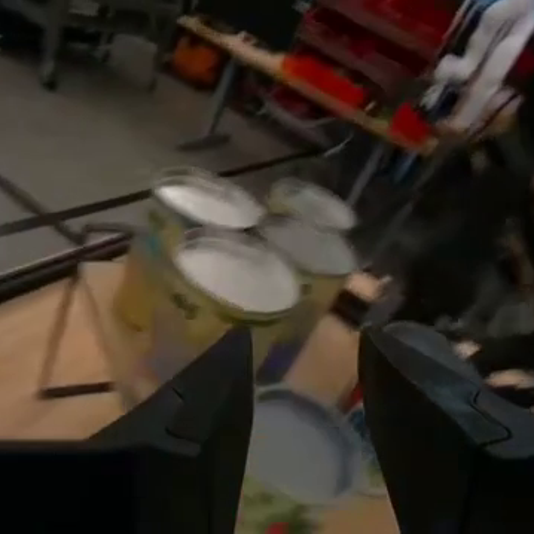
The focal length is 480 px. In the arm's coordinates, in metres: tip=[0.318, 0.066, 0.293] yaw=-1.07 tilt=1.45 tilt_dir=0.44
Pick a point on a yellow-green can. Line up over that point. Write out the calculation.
Yellow-green can: at (197, 200)
Where the gripper would land: below the image
Error right in the image ≈ -0.037 m
Error up in the image ≈ 0.182 m
Image right, in the arm's axes = (cos(yaw), sin(yaw)) = (cos(-1.07), sin(-1.07)) = (0.480, -0.877)
Image up, in the arm's axes = (-sin(yaw), cos(yaw)) = (0.877, 0.480)
Move = error right · image right + error up · image up = -0.037 · (0.480, -0.877) + 0.182 · (0.877, 0.480) = (0.142, 0.120) m
New position = tip + move = (0.318, 0.066) + (0.142, 0.120) = (0.460, 0.186) m
Distance to move = √(0.142² + 0.120²) = 0.186 m
Lined up before the move (within 0.02 m)? 0.186 ≥ 0.02, so no
